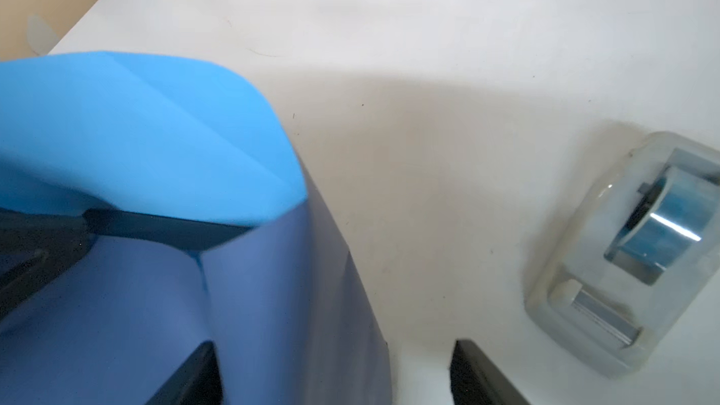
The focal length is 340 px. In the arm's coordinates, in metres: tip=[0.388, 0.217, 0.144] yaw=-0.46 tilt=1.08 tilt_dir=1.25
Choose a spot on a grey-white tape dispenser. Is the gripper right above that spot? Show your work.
Grey-white tape dispenser: at (644, 254)
Spot straight below the gripper: (391, 384)
Gap right in the picture ≈ 0.133 m
Gap up in the picture ≈ 0.046 m
Picture right, in the arm's axes = (cos(yaw), sin(yaw)) = (cos(-0.46), sin(-0.46)) = (0.896, -0.444)
Picture up, in the arm's axes = (-sin(yaw), cos(yaw)) = (0.444, 0.896)
Move = gap right · picture right + gap up · picture up = 0.133 · (0.896, -0.444) + 0.046 · (0.444, 0.896) = (0.140, -0.018) m
Target = tip + move = (0.388, 0.217) + (0.140, -0.018) = (0.528, 0.199) m
Distance to move = √(0.140² + (-0.018)²) = 0.141 m
Lined up (within 0.02 m)? 0.141 ≥ 0.02, so no
